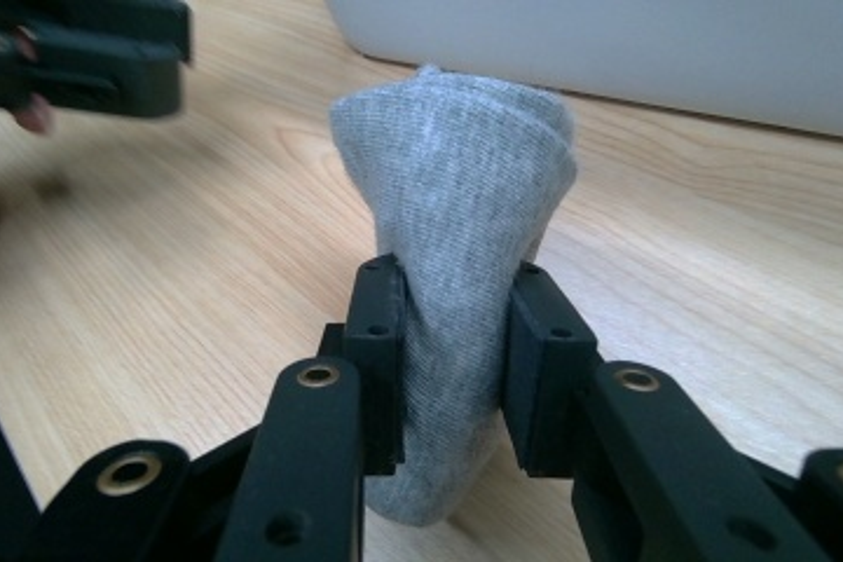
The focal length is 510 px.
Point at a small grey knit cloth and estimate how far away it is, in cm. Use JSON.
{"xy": [453, 141], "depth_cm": 7.2}
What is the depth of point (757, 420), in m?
0.11
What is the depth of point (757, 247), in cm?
12.9
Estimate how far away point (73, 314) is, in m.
0.18
